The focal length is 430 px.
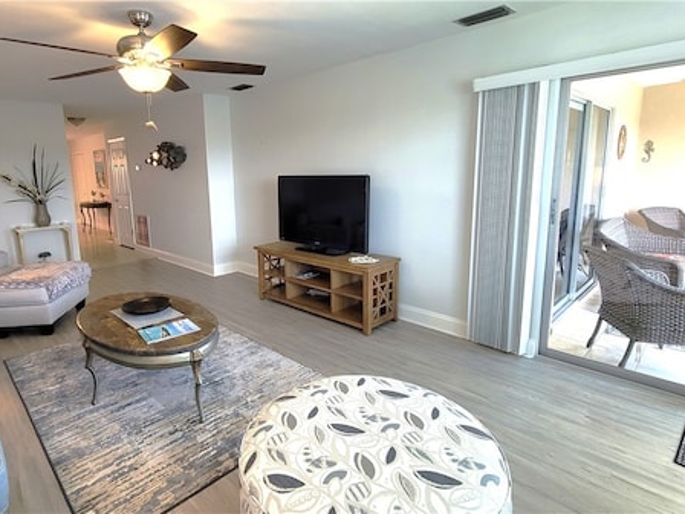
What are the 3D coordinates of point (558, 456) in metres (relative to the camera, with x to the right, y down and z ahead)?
(1.03, 0.97, 2.24)

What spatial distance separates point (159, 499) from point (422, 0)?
2.97 meters

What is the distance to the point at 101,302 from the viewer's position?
111 inches

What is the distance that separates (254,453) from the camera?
1.42m

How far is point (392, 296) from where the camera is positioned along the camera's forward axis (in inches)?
154

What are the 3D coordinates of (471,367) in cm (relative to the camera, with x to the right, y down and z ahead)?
(88, 78, 314)

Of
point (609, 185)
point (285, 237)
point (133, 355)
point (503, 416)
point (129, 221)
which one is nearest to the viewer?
point (133, 355)

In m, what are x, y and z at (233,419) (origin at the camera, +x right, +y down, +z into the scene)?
(-0.63, 0.93, 2.36)

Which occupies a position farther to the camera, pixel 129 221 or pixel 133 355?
pixel 129 221

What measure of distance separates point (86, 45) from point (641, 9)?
11.6ft

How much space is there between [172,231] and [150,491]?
4901mm

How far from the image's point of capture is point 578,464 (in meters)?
2.20

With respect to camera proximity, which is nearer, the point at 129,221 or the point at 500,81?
the point at 500,81

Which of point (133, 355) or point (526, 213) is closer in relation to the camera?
point (133, 355)

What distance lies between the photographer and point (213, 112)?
17.2 ft

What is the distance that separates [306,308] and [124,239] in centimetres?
517

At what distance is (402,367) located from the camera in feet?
10.2

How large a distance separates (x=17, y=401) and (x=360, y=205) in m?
2.94

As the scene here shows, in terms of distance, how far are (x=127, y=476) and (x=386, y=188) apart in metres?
2.98

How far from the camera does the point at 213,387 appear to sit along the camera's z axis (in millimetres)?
2683

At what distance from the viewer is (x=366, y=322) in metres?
3.63

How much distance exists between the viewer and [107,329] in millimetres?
2359

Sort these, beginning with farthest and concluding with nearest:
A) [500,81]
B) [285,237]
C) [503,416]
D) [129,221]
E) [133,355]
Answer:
[129,221], [285,237], [500,81], [503,416], [133,355]
